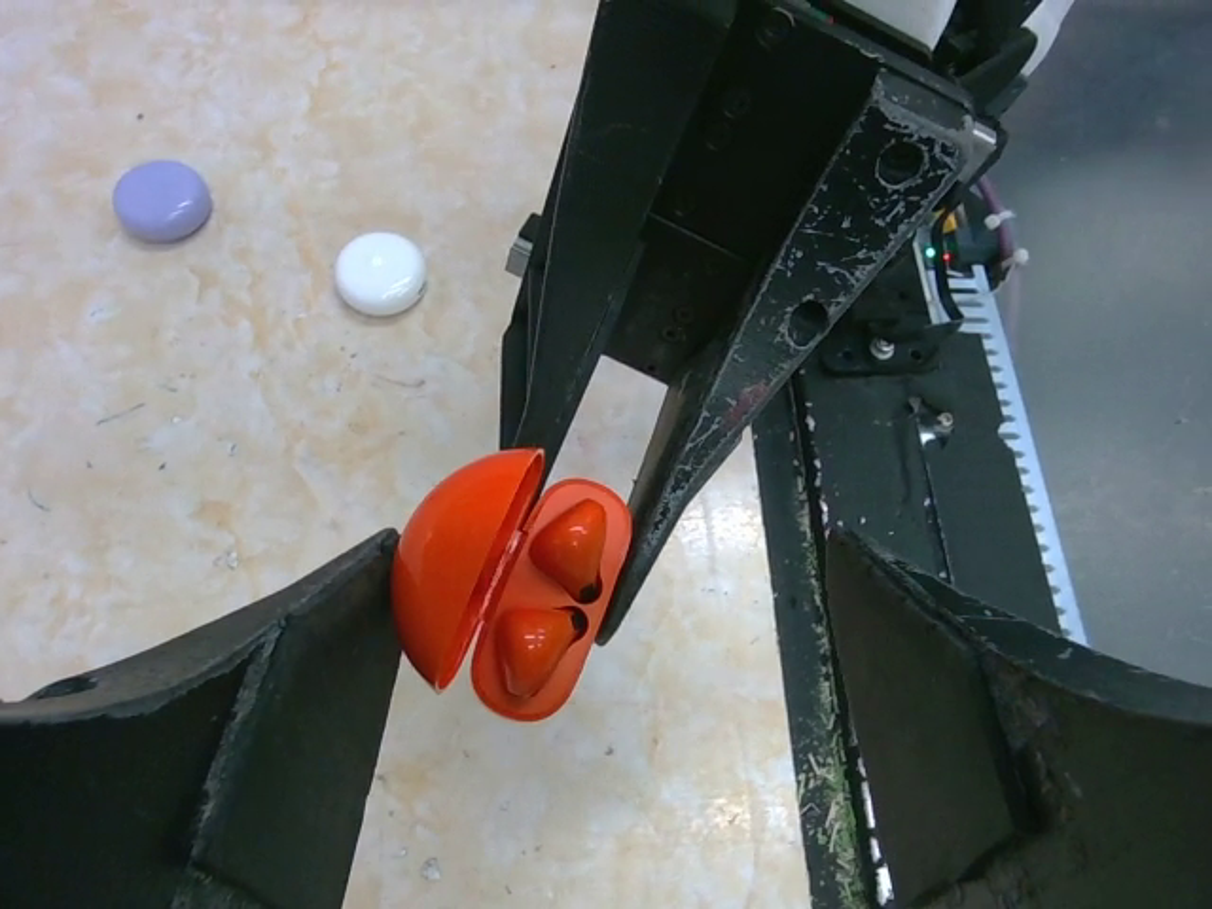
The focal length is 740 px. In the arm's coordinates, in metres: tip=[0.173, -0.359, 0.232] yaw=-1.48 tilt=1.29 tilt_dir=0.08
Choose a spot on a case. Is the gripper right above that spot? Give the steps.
Case: at (476, 589)
Going straight down, the gripper lands at: (620, 550)
Offset right in the image ≈ -0.025 m
Offset up in the image ≈ -0.013 m
Image right, in the arm's axes = (cos(yaw), sin(yaw)) = (cos(-1.48), sin(-1.48)) = (0.091, -0.996)
Image up, in the arm's axes = (-sin(yaw), cos(yaw)) = (0.996, 0.091)
Move = offset right × image right + offset up × image up = -0.025 × (0.091, -0.996) + (-0.013) × (0.996, 0.091) = (-0.015, 0.024) m
Target = tip + move = (0.173, -0.359) + (-0.015, 0.024) = (0.158, -0.335) m
Length of the move = √((-0.015)² + 0.024²) = 0.028 m
Lined up (within 0.02 m)? 0.028 ≥ 0.02, so no
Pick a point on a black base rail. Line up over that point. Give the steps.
Black base rail: at (891, 476)
Going straight down, the gripper lands at: (620, 550)
Offset right in the image ≈ 0.151 m
Offset up in the image ≈ 0.109 m
Image right, in the arm's axes = (cos(yaw), sin(yaw)) = (cos(-1.48), sin(-1.48)) = (0.091, -0.996)
Image up, in the arm's axes = (-sin(yaw), cos(yaw)) = (0.996, 0.091)
Move = offset right × image right + offset up × image up = 0.151 × (0.091, -0.996) + 0.109 × (0.996, 0.091) = (0.122, -0.140) m
Target = tip + move = (0.173, -0.359) + (0.122, -0.140) = (0.295, -0.499) m
Length of the move = √(0.122² + (-0.140)²) = 0.186 m
Lined up before the move (within 0.02 m)? 0.186 ≥ 0.02, so no
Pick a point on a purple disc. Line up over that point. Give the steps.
Purple disc: at (161, 199)
Going straight down, the gripper lands at: (620, 550)
Offset right in the image ≈ -0.250 m
Offset up in the image ≈ 0.252 m
Image right, in the arm's axes = (cos(yaw), sin(yaw)) = (cos(-1.48), sin(-1.48)) = (0.091, -0.996)
Image up, in the arm's axes = (-sin(yaw), cos(yaw)) = (0.996, 0.091)
Move = offset right × image right + offset up × image up = -0.250 × (0.091, -0.996) + 0.252 × (0.996, 0.091) = (0.228, 0.272) m
Target = tip + move = (0.173, -0.359) + (0.228, 0.272) = (0.401, -0.087) m
Length of the move = √(0.228² + 0.272²) = 0.355 m
Lined up before the move (within 0.02 m)? 0.355 ≥ 0.02, so no
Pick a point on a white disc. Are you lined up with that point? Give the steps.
White disc: at (381, 275)
Going straight down, the gripper lands at: (620, 550)
Offset right in the image ≈ -0.125 m
Offset up in the image ≈ 0.208 m
Image right, in the arm's axes = (cos(yaw), sin(yaw)) = (cos(-1.48), sin(-1.48)) = (0.091, -0.996)
Image up, in the arm's axes = (-sin(yaw), cos(yaw)) = (0.996, 0.091)
Move = offset right × image right + offset up × image up = -0.125 × (0.091, -0.996) + 0.208 × (0.996, 0.091) = (0.196, 0.143) m
Target = tip + move = (0.173, -0.359) + (0.196, 0.143) = (0.369, -0.216) m
Length of the move = √(0.196² + 0.143²) = 0.243 m
Lined up (within 0.02 m)? 0.243 ≥ 0.02, so no
